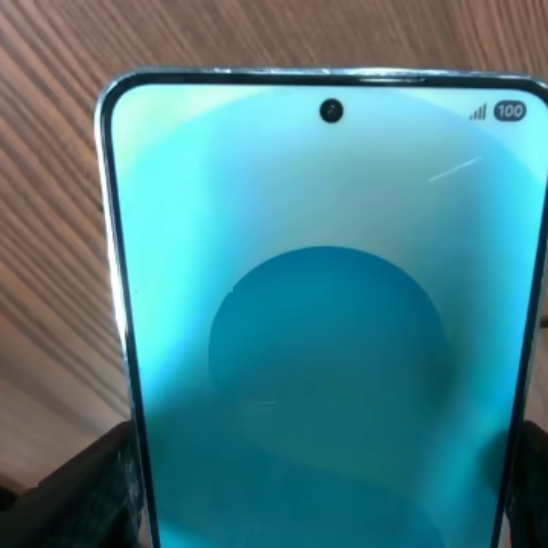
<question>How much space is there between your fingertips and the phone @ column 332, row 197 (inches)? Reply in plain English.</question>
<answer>Measured at the fingertips, my distance to the phone @ column 332, row 197 is 2.0 in.</answer>
